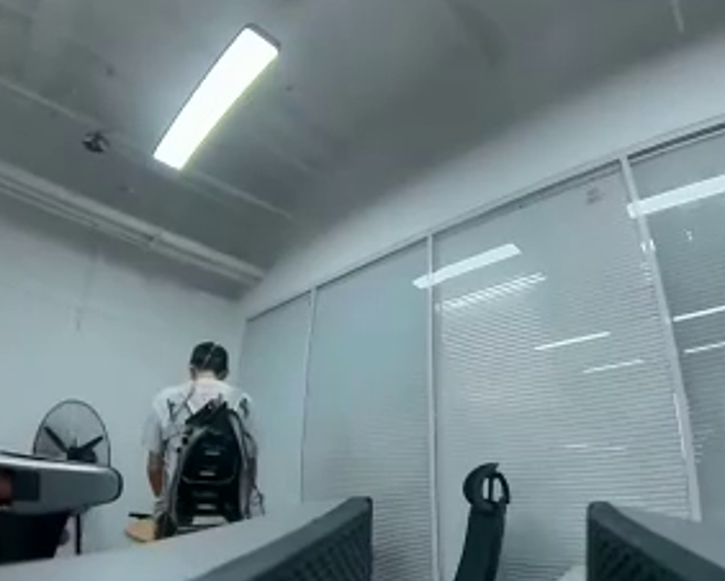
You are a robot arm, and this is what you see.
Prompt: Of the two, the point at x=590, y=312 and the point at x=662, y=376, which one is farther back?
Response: The point at x=590, y=312.

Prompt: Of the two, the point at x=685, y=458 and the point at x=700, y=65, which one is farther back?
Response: The point at x=700, y=65.

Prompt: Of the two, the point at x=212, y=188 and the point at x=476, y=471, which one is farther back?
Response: The point at x=212, y=188.

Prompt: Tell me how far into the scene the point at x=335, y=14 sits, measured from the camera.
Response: 238 cm.

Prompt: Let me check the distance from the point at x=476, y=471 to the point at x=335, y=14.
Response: 278 cm.

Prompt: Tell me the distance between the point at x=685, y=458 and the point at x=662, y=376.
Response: 30 cm.

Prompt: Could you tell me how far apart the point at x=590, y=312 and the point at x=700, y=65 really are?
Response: 134 cm.

